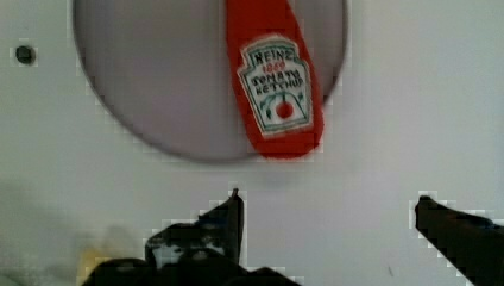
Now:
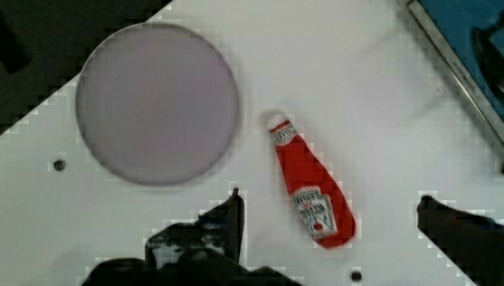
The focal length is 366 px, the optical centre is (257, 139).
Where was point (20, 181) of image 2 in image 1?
out of view
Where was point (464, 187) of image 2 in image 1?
out of view
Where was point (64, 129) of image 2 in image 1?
out of view
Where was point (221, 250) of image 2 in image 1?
on the gripper
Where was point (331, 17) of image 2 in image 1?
out of view
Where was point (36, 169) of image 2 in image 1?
out of view
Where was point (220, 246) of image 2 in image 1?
on the gripper
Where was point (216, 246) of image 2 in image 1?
on the gripper
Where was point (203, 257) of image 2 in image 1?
on the gripper
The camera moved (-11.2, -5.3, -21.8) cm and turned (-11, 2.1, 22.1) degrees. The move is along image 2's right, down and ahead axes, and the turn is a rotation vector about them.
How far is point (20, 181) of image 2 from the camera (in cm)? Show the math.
In image 1: out of view, so can't triangulate
Depth ≈ 51.5 cm
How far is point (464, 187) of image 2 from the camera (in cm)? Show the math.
In image 1: out of view, so can't triangulate
Depth ≈ 54.9 cm
